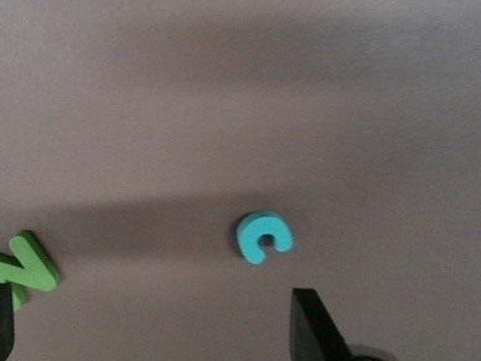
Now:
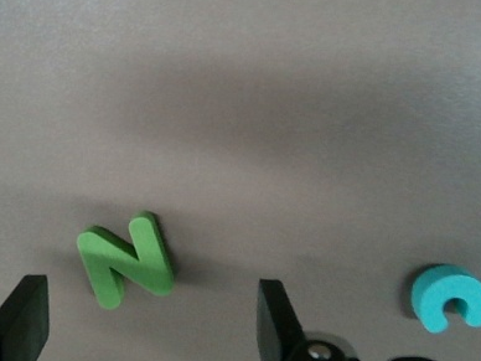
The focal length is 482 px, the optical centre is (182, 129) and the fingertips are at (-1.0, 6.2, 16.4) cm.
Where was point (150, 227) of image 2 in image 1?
[26, 242]
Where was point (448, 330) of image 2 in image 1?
[266, 259]
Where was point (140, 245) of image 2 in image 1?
[22, 256]
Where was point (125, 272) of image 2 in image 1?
[17, 280]
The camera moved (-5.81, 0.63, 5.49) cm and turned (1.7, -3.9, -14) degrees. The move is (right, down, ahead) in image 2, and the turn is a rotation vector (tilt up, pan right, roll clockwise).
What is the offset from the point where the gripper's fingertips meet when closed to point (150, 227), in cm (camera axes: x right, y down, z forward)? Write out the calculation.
Match in image 1: (26, 242)
Lens distortion: small
With the camera's turn undone = (26, 242) rotated by (-1.7, 3.9, 14) degrees = (37, 218)
Parallax in x = 37 − 150 = -113 px
Pixels from centre = 37 − 182 = -145 px
Depth = (focal length × move right − pixels from centre × move ahead) / parallax = (482 × (-5.81) − (-145) × 5.49) / (-113) = (-2800.42 − (-796.05)) / (-113) = -2004.37 / (-113) = 17.7 cm
Right of the camera = (x − centre x) × depth / focal length = (150 − 182) × 17.7 / 482 = -1.2 cm
Down from the camera = (y − centre y) × depth / focal length = (227 − 129) × 17.7 / 482 = 3.6 cm
From the fingertips = (right, down, depth) − fingertips = (-1.2, 3.6, 17.7) − (-1.0, 6.2, 16.4) = (-0.2, -2.6, 1.3) cm
Is that point where the fingertips would close? no
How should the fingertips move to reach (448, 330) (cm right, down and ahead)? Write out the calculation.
Match in image 1: (266, 259)
Lens distortion: small
With the camera's turn undone = (266, 259) rotated by (-1.7, 3.9, 14) degrees = (264, 297)
Parallax in x = 264 − 448 = -184 px
Pixels from centre = 264 − 182 = 82 px
Depth = (focal length × move right − pixels from centre × move ahead) / parallax = (482 × (-5.81) − 82 × 5.49) / (-184) = (-2800.42 − 450.18) / (-184) = -3250.6 / (-184) = 17.7 cm
Right of the camera ≈ 9.9 cm
Down from the camera ≈ 7.5 cm
From the fingertips = (right, down, depth) − fingertips = (9.9, 7.5, 17.7) − (-1.0, 6.2, 16.4) = (10.9, 1.3, 1.3) cm
Is that point where the fingertips would close? no
